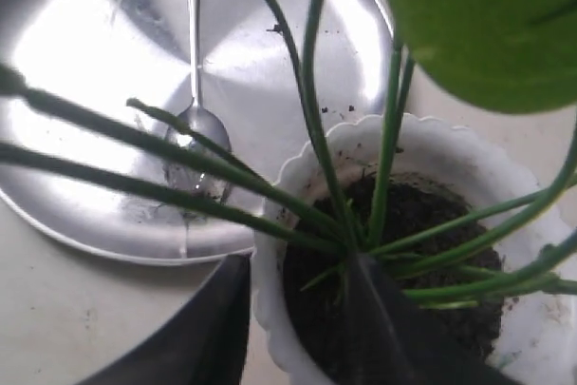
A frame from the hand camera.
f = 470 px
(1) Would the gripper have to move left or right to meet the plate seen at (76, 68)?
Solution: left
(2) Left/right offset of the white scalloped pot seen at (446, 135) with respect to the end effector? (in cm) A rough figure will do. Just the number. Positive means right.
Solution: +6
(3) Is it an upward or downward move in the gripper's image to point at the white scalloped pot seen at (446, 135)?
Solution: up
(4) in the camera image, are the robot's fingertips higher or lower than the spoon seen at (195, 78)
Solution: lower
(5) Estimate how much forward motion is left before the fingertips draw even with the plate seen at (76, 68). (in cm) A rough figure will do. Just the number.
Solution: 19
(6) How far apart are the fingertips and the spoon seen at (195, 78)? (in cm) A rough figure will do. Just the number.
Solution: 21
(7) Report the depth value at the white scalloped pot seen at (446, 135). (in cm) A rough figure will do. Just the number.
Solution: 20
